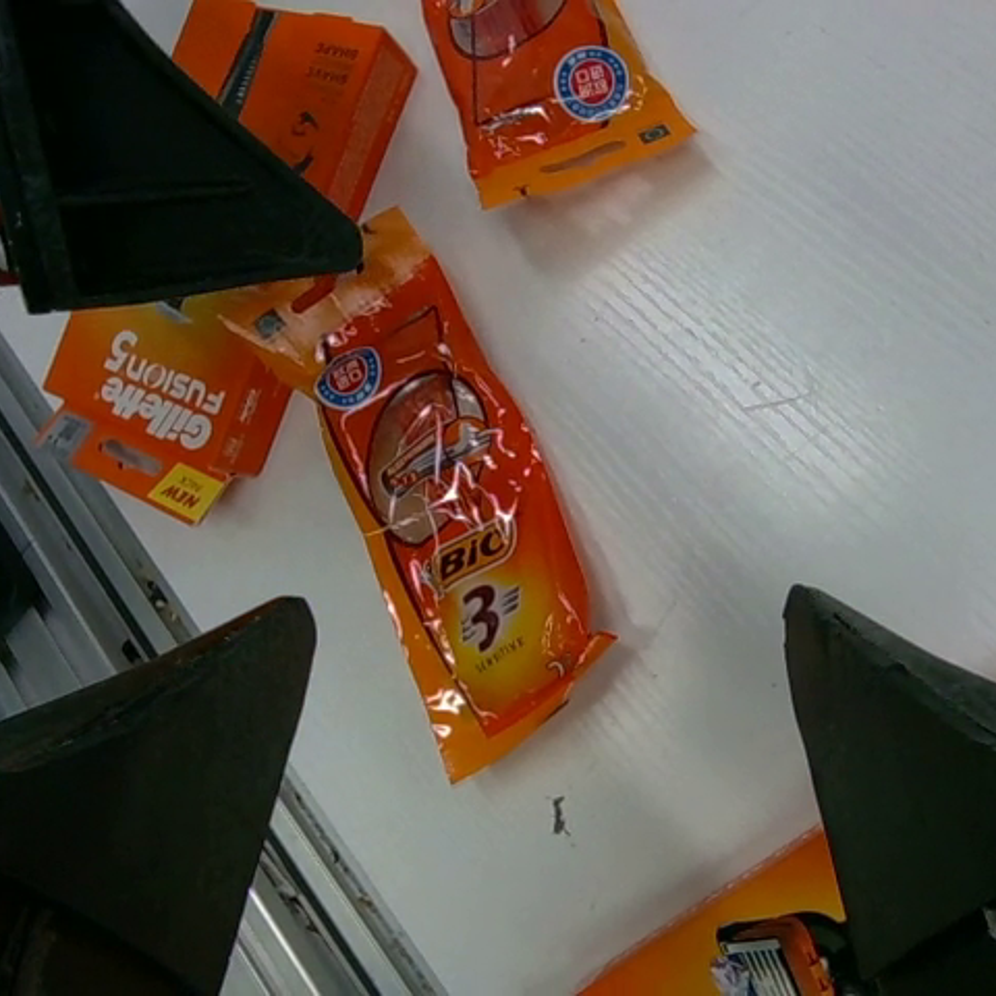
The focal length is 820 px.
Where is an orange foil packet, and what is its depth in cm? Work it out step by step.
Position in the image: (430, 445)
Edge pixels: (360, 526), (536, 441)
Size in the image = √((536 - 360)² + (526 - 441)²) = 195 px
Real size ≈ 6.8 cm
Distance = focal length · real size / size in the image = 820 · 6.8 / 195 = 28.6 cm
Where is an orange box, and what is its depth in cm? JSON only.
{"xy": [171, 413], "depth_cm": 30.7}
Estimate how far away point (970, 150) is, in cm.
24.2
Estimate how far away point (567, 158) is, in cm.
26.4
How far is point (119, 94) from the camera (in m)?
0.18
